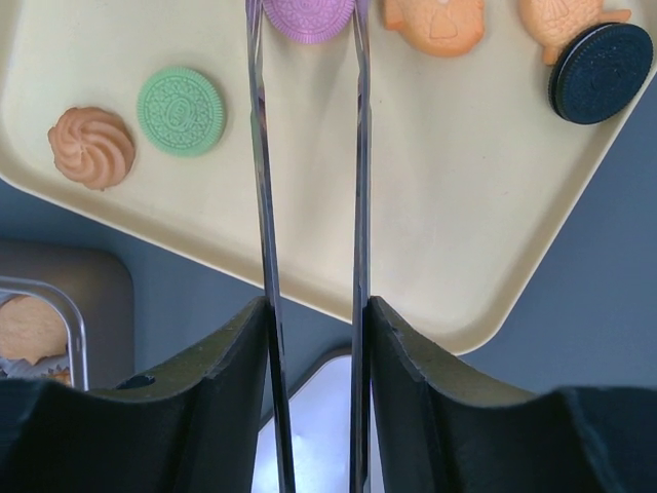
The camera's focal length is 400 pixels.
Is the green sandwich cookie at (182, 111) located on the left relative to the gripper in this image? Yes.
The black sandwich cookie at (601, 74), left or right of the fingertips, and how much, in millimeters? Right: 135 mm.
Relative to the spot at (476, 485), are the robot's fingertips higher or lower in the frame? Higher.
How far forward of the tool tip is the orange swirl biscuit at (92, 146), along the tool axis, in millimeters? 90 mm.
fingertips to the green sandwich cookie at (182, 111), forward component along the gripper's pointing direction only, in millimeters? 105 mm.
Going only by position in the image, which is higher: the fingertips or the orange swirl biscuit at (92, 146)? The orange swirl biscuit at (92, 146).
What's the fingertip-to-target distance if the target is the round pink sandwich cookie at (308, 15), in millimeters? 137 mm.
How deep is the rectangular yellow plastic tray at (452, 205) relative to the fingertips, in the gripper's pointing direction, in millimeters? 84 mm.
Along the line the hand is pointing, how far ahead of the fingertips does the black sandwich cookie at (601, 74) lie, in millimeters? 106 mm.
